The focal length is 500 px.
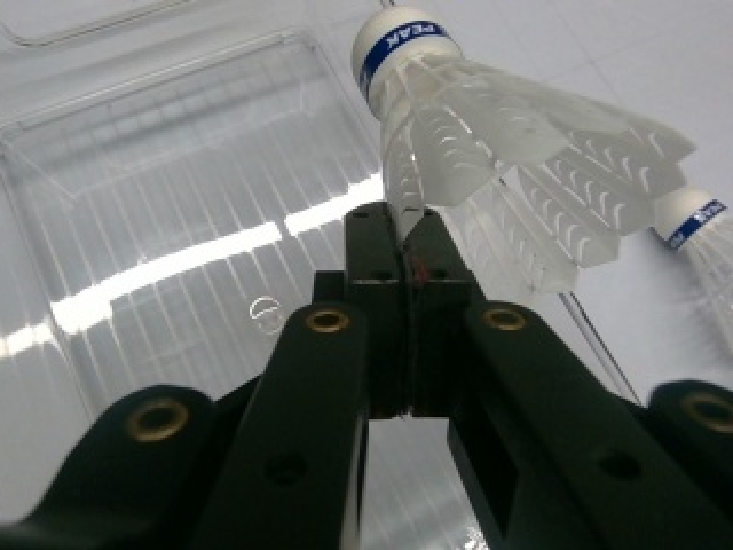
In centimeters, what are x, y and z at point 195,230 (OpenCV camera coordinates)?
(-7.2, -1.9, 21.0)

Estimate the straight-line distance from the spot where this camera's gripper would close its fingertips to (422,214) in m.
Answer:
0.020

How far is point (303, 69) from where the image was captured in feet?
0.781

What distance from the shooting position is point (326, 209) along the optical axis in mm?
219

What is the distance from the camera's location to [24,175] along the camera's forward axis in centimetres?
20.9

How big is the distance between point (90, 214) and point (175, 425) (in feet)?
0.589

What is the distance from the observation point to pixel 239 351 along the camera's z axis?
198 mm

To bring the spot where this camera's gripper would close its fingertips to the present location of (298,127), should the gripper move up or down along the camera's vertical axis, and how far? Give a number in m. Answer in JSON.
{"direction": "up", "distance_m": 0.064}

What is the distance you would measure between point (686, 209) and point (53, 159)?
273 millimetres

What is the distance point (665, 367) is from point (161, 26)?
0.279 m

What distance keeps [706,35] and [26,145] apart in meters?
0.347

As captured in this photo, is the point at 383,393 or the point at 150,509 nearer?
the point at 150,509

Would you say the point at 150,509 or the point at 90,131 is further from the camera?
the point at 90,131

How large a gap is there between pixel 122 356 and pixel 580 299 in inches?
7.60

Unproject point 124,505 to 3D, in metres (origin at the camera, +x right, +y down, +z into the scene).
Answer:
(-0.024, 0.023, 0.049)

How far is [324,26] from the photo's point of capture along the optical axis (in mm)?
246

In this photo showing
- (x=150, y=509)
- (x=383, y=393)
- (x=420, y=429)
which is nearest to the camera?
(x=150, y=509)

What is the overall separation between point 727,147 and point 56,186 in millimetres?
319

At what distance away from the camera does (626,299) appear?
22.3 cm

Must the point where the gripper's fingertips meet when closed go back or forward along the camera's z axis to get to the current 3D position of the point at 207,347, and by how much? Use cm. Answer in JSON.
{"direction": "forward", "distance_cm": 8.9}

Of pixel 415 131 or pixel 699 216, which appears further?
pixel 699 216

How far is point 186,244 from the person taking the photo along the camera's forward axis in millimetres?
208

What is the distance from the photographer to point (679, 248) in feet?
0.723

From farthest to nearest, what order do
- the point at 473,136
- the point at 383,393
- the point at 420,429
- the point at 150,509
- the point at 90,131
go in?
the point at 90,131
the point at 420,429
the point at 473,136
the point at 383,393
the point at 150,509

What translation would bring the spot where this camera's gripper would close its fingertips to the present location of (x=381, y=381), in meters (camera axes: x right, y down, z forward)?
(-0.001, 0.024, -0.019)

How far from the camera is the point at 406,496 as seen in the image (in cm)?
18.9

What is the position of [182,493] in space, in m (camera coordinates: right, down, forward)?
(-0.020, 0.023, 0.052)
